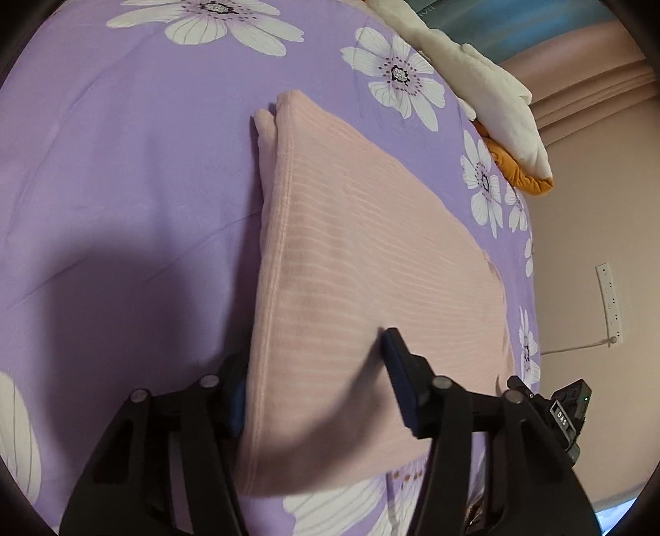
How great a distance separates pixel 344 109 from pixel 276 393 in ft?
0.848

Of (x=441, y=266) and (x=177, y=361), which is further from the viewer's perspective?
(x=441, y=266)

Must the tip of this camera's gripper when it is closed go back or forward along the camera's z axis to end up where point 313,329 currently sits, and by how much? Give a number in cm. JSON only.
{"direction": "back", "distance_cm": 3.1}

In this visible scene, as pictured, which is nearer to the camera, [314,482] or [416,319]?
[314,482]

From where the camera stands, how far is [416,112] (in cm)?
34.3

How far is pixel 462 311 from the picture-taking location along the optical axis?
223 millimetres

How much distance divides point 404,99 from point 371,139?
18.7 cm

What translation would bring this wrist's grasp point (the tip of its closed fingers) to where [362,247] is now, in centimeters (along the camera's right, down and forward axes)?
(1.8, -4.7, 1.2)

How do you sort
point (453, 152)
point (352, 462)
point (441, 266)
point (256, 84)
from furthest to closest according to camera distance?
point (453, 152) → point (441, 266) → point (256, 84) → point (352, 462)

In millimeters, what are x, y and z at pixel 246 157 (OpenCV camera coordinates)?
(-49, -66, 132)

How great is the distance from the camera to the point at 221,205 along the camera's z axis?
0.114 m

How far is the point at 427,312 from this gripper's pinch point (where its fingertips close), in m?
0.088

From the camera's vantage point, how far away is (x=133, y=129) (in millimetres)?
87

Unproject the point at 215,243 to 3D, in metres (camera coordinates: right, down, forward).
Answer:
(-0.053, -0.012, 0.108)

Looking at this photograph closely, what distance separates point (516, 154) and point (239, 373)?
808 mm

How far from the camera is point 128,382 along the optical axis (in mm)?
65

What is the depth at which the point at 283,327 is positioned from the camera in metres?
0.092

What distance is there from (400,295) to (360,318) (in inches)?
2.18

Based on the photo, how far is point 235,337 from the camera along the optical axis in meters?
0.101

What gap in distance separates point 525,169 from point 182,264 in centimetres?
84.4

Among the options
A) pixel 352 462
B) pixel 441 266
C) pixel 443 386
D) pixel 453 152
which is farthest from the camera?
pixel 453 152

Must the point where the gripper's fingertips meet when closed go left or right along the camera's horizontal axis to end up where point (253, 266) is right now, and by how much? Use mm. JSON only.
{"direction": "left", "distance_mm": 36}

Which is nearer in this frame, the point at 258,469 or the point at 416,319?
the point at 258,469

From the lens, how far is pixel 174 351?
0.082 m

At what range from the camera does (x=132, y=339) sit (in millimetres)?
72

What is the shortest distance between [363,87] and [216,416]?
0.375m

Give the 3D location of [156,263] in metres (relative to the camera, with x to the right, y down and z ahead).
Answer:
(-0.072, -0.003, 0.087)
